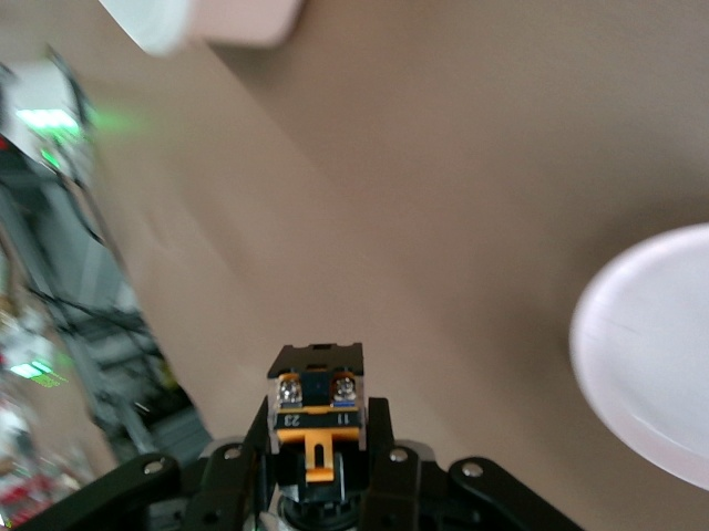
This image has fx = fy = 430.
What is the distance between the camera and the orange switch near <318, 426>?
12.1 centimetres
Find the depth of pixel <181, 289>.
74.5 centimetres
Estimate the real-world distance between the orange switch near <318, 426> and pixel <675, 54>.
31.2 centimetres
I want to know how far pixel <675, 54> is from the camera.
26.6 centimetres
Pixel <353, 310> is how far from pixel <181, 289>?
39.7 centimetres
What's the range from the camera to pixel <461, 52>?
35.0 centimetres
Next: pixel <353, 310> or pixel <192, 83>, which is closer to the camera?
Pixel <353, 310>
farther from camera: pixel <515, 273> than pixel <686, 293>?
Yes
